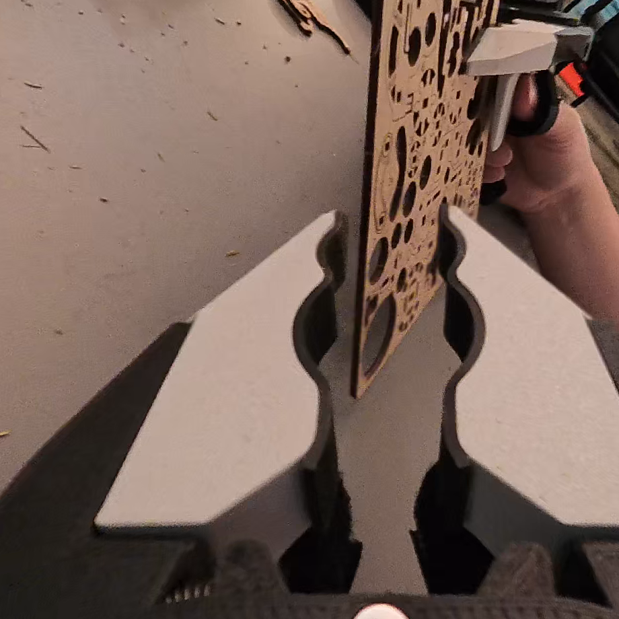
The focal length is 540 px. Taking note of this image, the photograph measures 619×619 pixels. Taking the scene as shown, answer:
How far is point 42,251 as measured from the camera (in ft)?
0.560

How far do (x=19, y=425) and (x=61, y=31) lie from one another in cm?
14.6

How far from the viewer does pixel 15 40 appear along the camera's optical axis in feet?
0.645

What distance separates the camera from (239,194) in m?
0.224

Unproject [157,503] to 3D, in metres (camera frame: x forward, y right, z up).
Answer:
(0.073, -0.017, -0.023)

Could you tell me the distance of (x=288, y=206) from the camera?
0.237 metres

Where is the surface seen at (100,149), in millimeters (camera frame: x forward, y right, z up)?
(197, -69, 58)

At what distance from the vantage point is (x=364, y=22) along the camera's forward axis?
361 millimetres

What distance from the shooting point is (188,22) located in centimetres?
25.2

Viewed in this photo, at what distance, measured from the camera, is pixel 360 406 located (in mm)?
212

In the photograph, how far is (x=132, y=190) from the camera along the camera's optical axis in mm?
197

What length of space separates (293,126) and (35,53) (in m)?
0.109

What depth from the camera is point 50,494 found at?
0.249 feet

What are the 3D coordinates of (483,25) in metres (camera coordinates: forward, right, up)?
(0.209, 0.075, 0.121)
